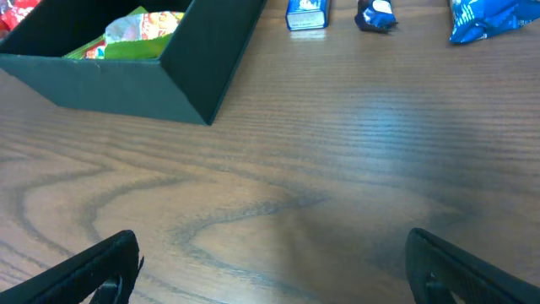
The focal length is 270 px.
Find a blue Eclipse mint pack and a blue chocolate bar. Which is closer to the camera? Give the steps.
Blue Eclipse mint pack: at (374, 18), depth ≈ 23.5 cm
Blue chocolate bar: at (306, 16), depth ≈ 26.3 cm
Compare the depths: 23.5 < 26.3
Closer to the camera: blue Eclipse mint pack
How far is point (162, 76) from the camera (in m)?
0.19
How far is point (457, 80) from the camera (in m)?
0.21
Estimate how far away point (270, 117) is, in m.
0.23
